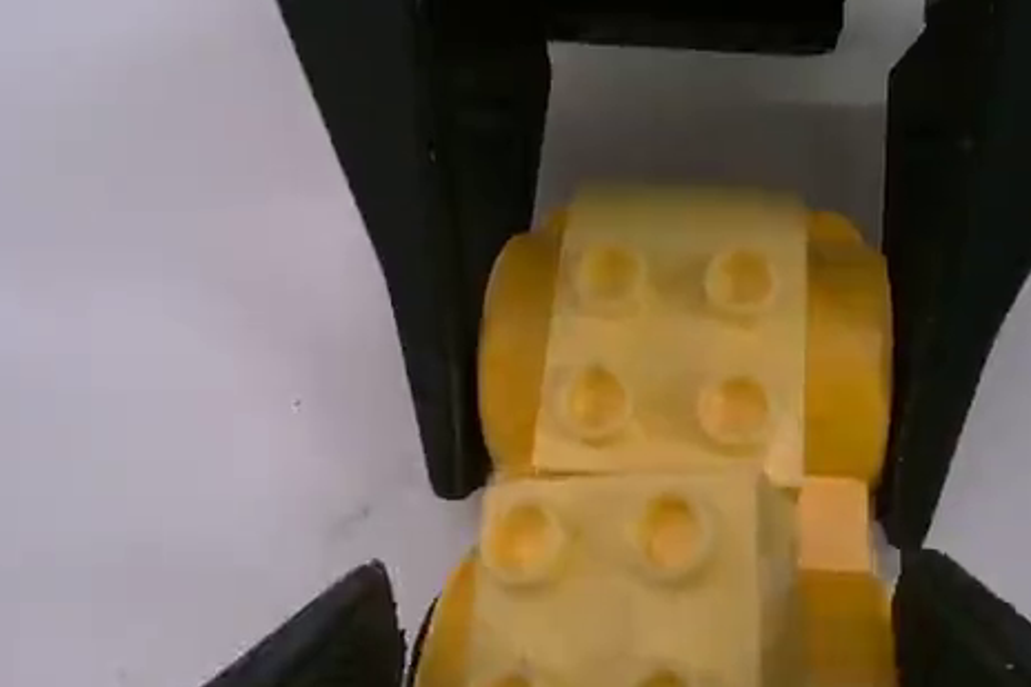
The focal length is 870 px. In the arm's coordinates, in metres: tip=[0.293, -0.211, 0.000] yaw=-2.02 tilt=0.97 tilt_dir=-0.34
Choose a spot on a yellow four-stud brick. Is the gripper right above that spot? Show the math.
Yellow four-stud brick: pixel (621, 594)
Going straight down, the gripper lands at: (647, 605)
Gap right in the image ≈ -0.001 m
Gap up in the image ≈ 0.000 m
Image right, in the arm's axes = (cos(yaw), sin(yaw)) = (cos(-2.02), sin(-2.02)) = (-0.434, -0.901)
Image up, in the arm's axes = (-sin(yaw), cos(yaw)) = (0.901, -0.434)
Move = gap right × image right + gap up × image up = -0.001 × (-0.434, -0.901) + 0.000 × (0.901, -0.434) = (0.000, 0.001) m
Goal = tip + move = (0.293, -0.211) + (0.000, 0.001) = (0.293, -0.210) m
Length of the move = √(0.000² + 0.001²) = 0.001 m
Lined up (within 0.02 m)? 0.001 < 0.02, so yes
